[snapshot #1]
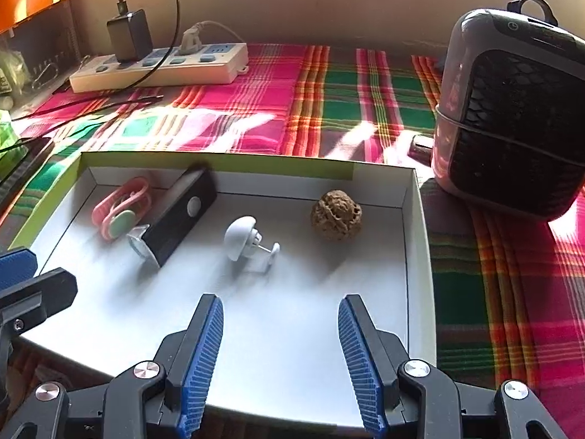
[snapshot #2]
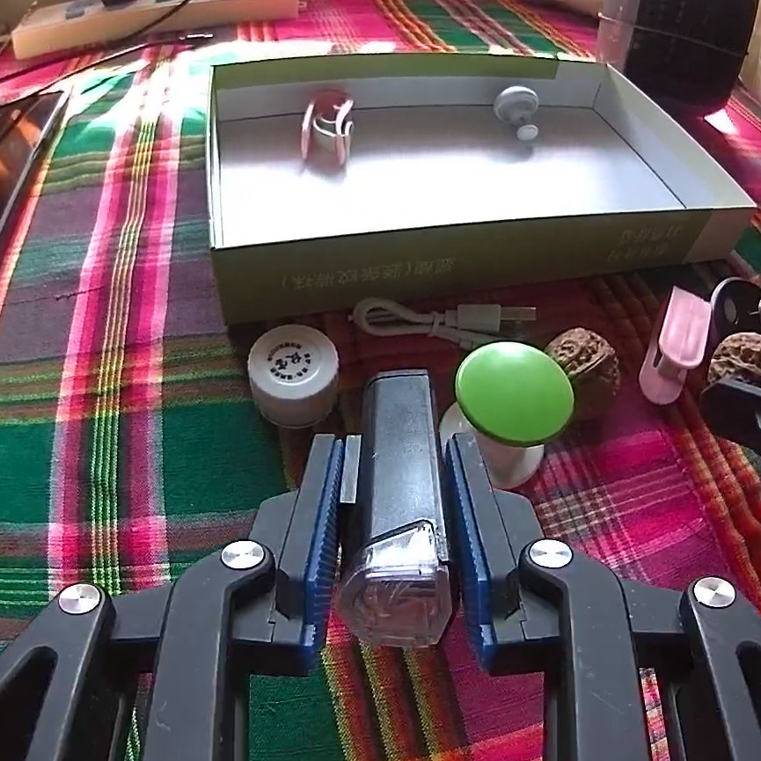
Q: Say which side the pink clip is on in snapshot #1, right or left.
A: left
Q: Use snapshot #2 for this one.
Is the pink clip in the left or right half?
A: right
